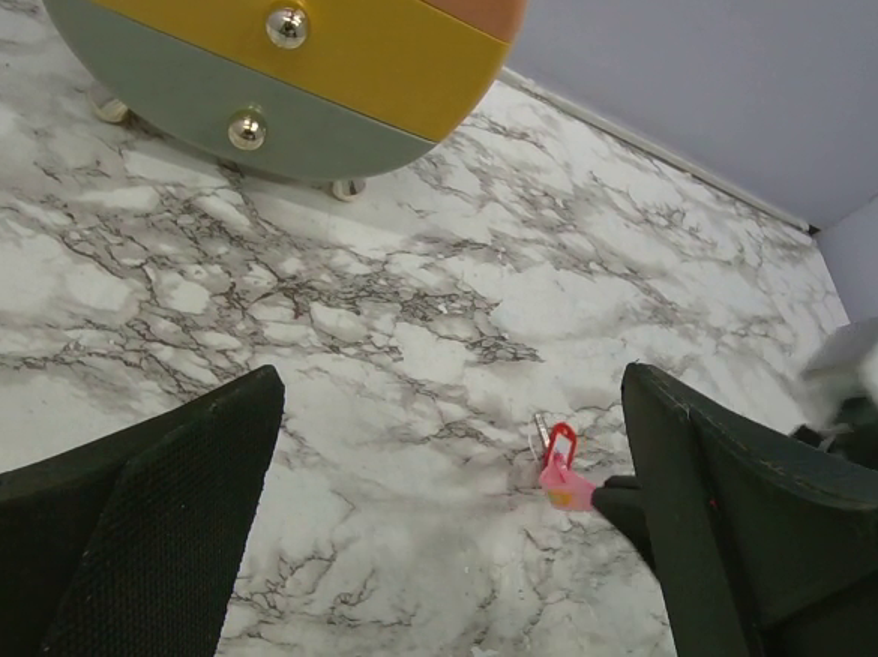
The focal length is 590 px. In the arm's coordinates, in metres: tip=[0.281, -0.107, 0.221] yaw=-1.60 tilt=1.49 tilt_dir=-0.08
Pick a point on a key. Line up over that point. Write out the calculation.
Key: pixel (562, 443)
Spot straight below the gripper: (255, 543)
Error right in the picture ~ 0.203 m
Error up in the picture ~ 0.092 m
Picture right, in the arm's axes = (cos(yaw), sin(yaw)) = (cos(-1.60), sin(-1.60)) = (-0.029, -1.000)
Picture up, in the arm's axes = (-sin(yaw), cos(yaw)) = (1.000, -0.029)
Move = error right * picture right + error up * picture up = 0.203 * (-0.029, -1.000) + 0.092 * (1.000, -0.029) = (0.086, -0.206) m
Target = tip + move = (0.281, -0.107) + (0.086, -0.206) = (0.367, -0.313) m
Length of the move = sqrt(0.086**2 + (-0.206)**2) = 0.223 m
Lined up already (within 0.02 m)? 0.223 >= 0.02, so no
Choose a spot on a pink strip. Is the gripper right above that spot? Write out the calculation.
Pink strip: pixel (565, 488)
Spot straight below the gripper: (255, 543)
Error right in the picture ~ 0.191 m
Error up in the picture ~ 0.053 m
Picture right, in the arm's axes = (cos(yaw), sin(yaw)) = (cos(-1.60), sin(-1.60)) = (-0.029, -1.000)
Picture up, in the arm's axes = (-sin(yaw), cos(yaw)) = (1.000, -0.029)
Move = error right * picture right + error up * picture up = 0.191 * (-0.029, -1.000) + 0.053 * (1.000, -0.029) = (0.047, -0.193) m
Target = tip + move = (0.281, -0.107) + (0.047, -0.193) = (0.328, -0.300) m
Length of the move = sqrt(0.047**2 + (-0.193)**2) = 0.199 m
Lined up (within 0.02 m)? 0.199 >= 0.02, so no
